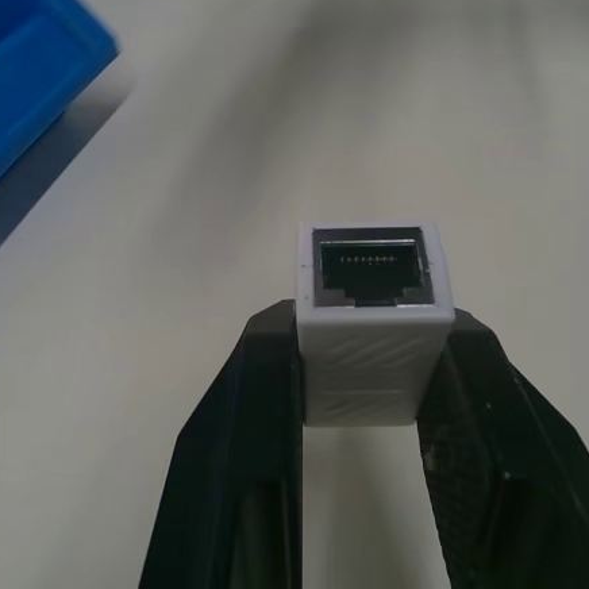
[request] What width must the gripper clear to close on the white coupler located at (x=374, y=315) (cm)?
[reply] Approx. 2.1 cm
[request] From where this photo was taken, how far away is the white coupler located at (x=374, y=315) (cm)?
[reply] Approx. 7.2 cm
